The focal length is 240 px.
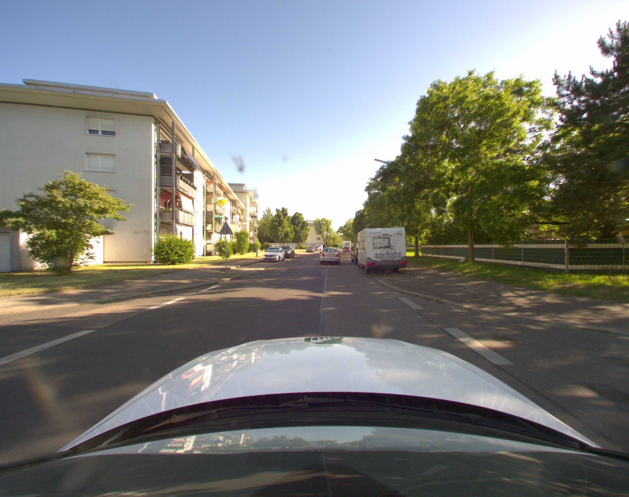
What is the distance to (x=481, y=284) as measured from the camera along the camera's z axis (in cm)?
864

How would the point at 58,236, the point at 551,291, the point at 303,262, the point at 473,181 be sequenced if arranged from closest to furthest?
the point at 551,291 < the point at 58,236 < the point at 473,181 < the point at 303,262

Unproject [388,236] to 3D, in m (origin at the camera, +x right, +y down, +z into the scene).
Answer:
(4.14, -0.64, 13.33)

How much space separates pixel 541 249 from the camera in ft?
41.4

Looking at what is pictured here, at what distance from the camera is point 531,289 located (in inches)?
295

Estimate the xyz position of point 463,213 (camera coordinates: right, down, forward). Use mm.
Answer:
(8840, -2069, 14012)

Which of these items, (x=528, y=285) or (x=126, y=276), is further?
(x=126, y=276)

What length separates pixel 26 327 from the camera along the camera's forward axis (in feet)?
16.3

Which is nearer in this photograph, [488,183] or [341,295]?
[341,295]

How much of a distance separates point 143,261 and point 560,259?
1059 inches

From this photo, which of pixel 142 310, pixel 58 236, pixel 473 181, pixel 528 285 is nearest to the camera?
pixel 142 310

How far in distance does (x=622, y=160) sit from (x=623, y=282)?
377 cm

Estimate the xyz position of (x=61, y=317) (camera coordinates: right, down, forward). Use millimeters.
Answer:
(-5795, 1549, 5707)

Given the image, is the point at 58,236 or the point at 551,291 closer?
the point at 551,291

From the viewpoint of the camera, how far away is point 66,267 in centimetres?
1099

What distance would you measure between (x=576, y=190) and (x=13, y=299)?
18.3 m

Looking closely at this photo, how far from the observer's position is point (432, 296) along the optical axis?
23.3 ft

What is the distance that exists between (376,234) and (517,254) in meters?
8.89

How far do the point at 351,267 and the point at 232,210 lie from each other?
43014 millimetres

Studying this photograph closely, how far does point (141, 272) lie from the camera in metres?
11.9

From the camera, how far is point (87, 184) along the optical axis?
10.2 m

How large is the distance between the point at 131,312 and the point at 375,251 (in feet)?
35.7

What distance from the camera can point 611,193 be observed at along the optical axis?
789cm
